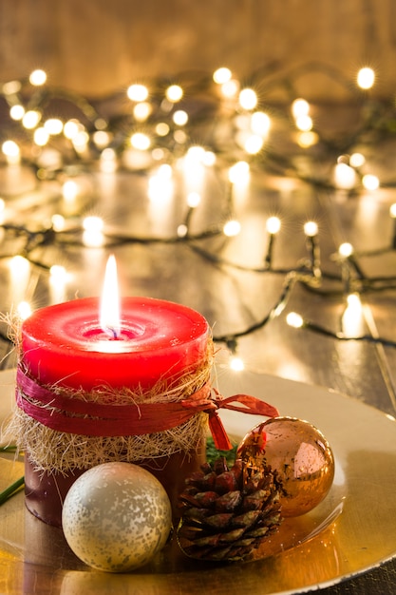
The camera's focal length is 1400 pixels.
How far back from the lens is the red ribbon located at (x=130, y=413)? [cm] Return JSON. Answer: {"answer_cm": 50.3}
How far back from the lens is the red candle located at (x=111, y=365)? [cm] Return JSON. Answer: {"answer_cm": 49.9}
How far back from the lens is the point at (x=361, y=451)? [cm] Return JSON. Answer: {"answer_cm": 56.3}
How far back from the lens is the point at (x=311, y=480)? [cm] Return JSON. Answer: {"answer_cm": 52.4}
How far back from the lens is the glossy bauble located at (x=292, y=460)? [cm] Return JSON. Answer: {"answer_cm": 52.8}
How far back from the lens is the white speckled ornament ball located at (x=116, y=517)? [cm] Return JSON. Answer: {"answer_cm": 47.6}
